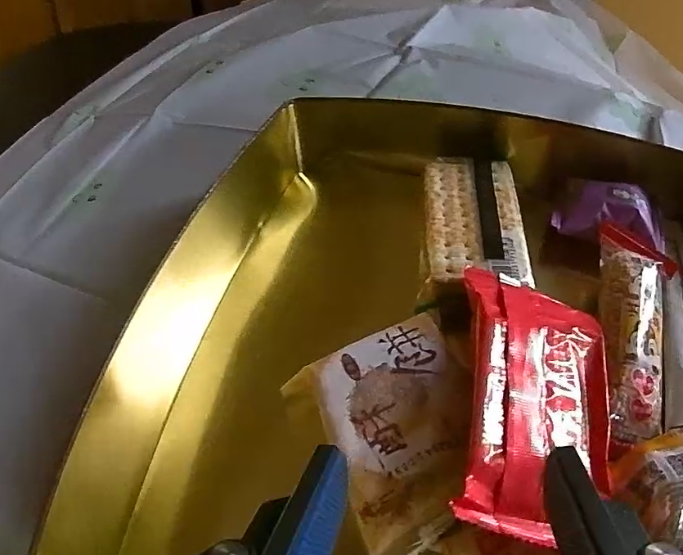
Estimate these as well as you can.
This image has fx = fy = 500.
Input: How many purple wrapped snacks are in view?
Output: Just one
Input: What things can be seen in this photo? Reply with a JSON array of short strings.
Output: ["gold tray", "red wrapped snack", "cream packet with dark characters", "cracker-patterned packet", "purple wrapped snack", "clear and red snack packet", "orange-edged packet", "white covering with green marks", "gripper fingers"]
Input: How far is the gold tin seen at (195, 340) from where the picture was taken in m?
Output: Approx. 0.225m.
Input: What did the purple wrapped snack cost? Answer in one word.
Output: Unknown
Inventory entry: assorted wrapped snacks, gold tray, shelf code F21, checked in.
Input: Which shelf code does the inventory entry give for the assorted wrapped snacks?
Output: The shelf code given is F21.
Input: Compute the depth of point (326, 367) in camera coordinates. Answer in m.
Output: Approx. 0.183m.
